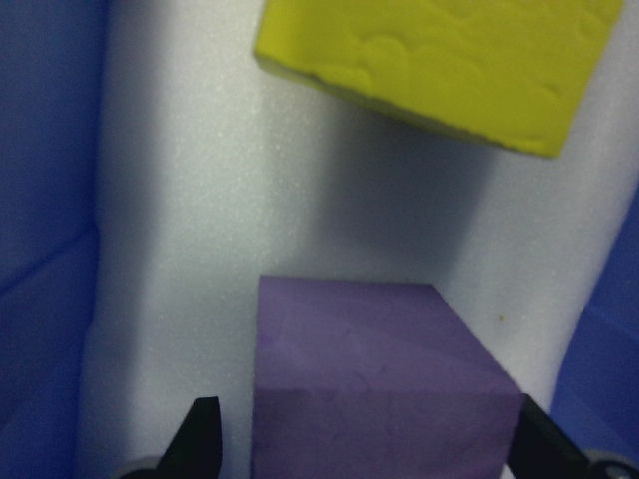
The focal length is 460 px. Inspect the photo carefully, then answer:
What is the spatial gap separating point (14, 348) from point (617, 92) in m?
0.180

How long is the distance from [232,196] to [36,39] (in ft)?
0.199

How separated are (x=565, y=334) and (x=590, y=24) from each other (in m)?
0.120

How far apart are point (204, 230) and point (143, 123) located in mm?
35

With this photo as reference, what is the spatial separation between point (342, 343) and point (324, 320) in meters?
0.011

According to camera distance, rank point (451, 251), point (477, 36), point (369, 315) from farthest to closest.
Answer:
1. point (451, 251)
2. point (369, 315)
3. point (477, 36)

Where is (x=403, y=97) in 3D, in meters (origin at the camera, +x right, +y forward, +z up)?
(0.014, 0.079, 0.024)

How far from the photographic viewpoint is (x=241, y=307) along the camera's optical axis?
0.148 m

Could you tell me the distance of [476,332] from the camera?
0.532 feet

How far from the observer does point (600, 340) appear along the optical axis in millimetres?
155

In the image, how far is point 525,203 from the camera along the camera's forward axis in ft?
0.494

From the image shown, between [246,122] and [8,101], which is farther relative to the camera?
[246,122]

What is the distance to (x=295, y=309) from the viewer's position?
0.419 ft

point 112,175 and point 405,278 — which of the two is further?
point 405,278

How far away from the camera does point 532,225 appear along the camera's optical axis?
0.153m

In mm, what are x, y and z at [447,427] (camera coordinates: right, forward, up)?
(28, 102, -42)

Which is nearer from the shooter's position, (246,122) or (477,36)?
(477,36)

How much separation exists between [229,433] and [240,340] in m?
0.036

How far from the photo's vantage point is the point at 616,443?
0.144 meters

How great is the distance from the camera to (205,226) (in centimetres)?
13.9

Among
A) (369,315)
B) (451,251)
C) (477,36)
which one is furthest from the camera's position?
(451,251)

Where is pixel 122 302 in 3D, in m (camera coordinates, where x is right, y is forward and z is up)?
(-0.062, 0.142, -0.019)

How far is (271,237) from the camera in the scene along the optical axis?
0.470 feet
